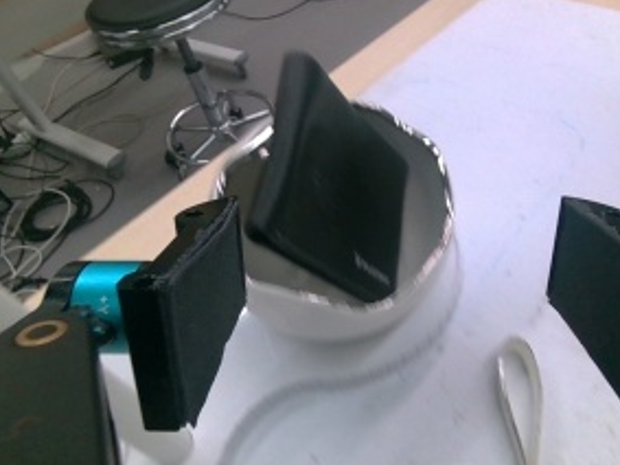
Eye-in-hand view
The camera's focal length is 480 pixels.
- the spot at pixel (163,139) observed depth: 159.6 centimetres
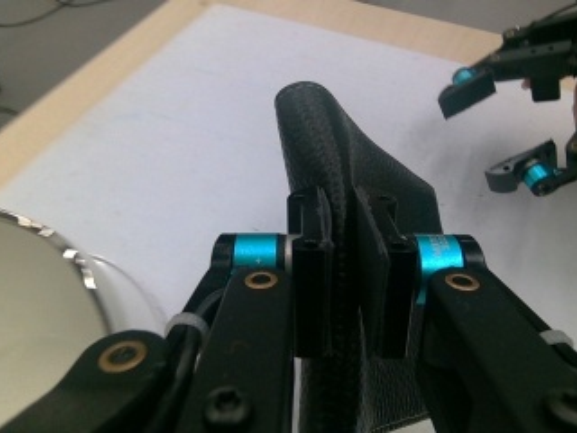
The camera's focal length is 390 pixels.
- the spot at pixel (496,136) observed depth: 33.1 centimetres
